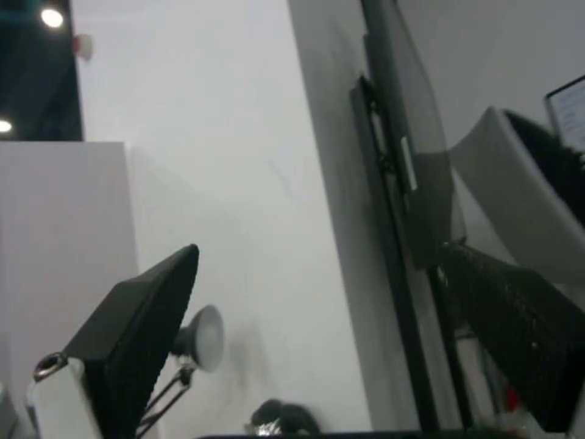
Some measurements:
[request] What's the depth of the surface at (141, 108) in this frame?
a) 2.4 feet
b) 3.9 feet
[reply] b
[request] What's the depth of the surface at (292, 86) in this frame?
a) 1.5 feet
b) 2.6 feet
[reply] b
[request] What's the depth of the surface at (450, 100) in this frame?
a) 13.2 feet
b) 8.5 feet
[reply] b
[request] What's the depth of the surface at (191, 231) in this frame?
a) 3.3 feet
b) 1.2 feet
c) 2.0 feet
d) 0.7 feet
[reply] a
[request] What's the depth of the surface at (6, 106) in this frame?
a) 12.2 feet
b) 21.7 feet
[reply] a
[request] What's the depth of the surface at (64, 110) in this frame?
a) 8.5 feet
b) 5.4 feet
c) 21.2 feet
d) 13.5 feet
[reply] d
